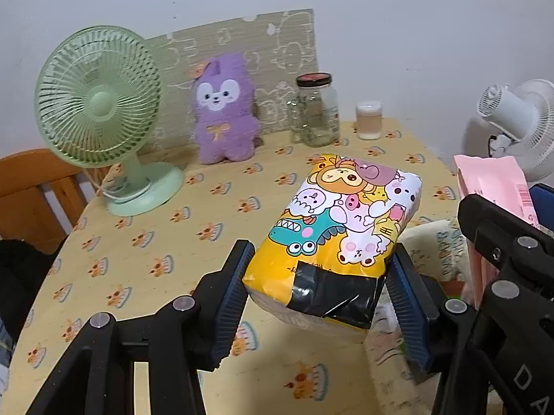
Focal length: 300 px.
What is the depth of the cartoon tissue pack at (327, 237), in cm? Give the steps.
Physical size ≈ 4.5 cm
Edge pixels: (279, 218), (390, 263)
Size in the image = √((390 − 279)² + (263 − 218)²) = 120 px
Distance = focal length × physical size / size in the image = 300 × 4.5 / 120 = 11.2 cm
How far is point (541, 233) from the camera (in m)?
0.074
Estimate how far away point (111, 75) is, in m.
0.328
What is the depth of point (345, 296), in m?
0.090
